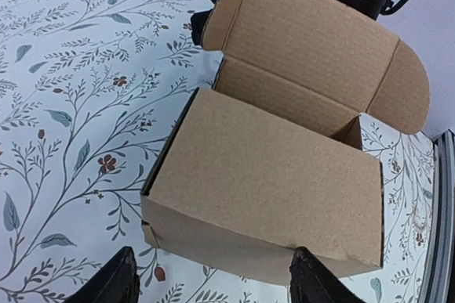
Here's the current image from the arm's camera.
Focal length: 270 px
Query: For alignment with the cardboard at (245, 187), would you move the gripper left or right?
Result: Right
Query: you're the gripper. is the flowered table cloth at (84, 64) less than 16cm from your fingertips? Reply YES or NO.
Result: NO
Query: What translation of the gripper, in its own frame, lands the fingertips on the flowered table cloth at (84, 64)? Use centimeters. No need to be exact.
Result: Left by 14cm, up by 4cm and forward by 20cm
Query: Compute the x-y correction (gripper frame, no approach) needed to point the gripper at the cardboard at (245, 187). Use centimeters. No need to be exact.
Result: Right by 1cm and up by 2cm
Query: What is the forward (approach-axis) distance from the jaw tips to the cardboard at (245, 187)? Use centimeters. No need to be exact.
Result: 2cm
